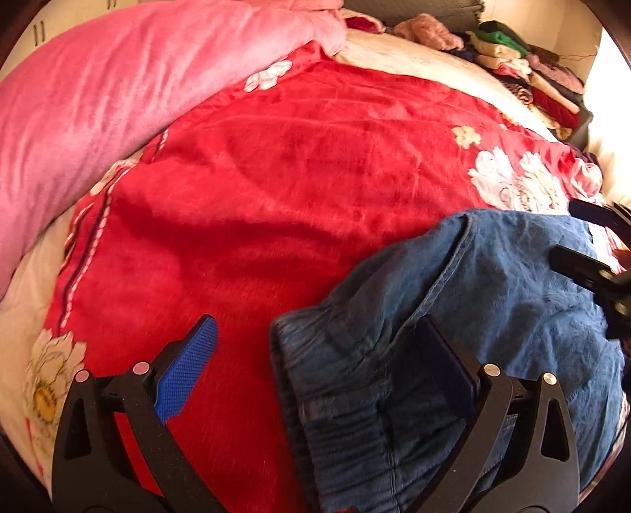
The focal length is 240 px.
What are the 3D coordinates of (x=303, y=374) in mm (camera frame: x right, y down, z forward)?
(-5, 50, 91)

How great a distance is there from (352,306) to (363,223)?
0.063 metres

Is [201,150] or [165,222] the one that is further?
[201,150]

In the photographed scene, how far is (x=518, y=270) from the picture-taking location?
125mm

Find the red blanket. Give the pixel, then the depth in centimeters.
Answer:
[296,178], 15.4 centimeters

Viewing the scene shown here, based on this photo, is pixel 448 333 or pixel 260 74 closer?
pixel 448 333

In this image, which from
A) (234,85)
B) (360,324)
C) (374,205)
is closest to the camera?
(360,324)

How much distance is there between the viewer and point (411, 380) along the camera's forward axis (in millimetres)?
92

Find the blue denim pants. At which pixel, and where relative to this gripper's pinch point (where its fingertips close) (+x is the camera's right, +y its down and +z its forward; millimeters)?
(493, 316), offset (99, 1, -26)

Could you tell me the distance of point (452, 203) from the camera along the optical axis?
160 mm

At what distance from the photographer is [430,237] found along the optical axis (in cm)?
11.9

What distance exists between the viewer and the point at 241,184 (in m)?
0.147

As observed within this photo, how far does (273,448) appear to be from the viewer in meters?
0.084

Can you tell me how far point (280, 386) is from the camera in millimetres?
95

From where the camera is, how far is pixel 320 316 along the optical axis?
0.103 meters

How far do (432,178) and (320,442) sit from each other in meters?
0.184

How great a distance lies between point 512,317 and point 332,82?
0.349 metres

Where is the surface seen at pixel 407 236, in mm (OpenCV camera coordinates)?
(59, -9, 145)

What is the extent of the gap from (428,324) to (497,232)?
101mm
